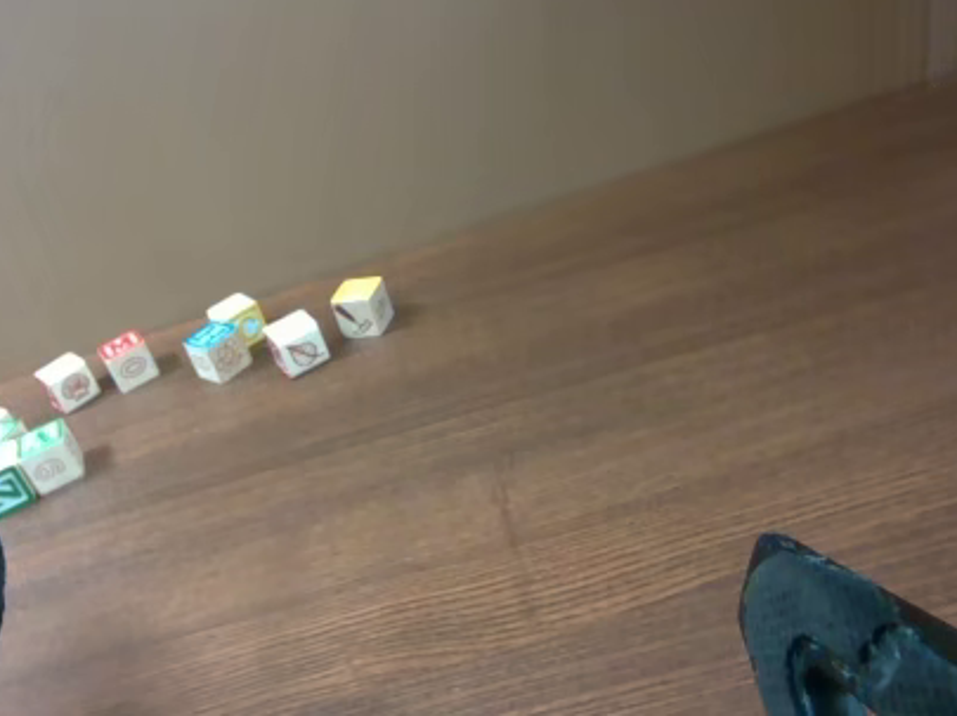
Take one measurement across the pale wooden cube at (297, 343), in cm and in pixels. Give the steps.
Actual span ≈ 3.9 cm
Edge pixels: (284, 316), (310, 369)
Span in pixels = sqrt((310 - 284)^2 + (369 - 316)^2) = 59 px
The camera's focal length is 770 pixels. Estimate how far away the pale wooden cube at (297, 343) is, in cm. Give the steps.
Distance = focal length * actual span / span in pixels = 770 * 3.9 / 59 = 50.9 cm
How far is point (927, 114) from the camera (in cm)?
57.2
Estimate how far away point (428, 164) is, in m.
0.611
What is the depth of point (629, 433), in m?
0.370
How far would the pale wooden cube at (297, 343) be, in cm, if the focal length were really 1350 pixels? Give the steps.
Distance = focal length * actual span / span in pixels = 1350 * 3.9 / 59 = 89.2 cm
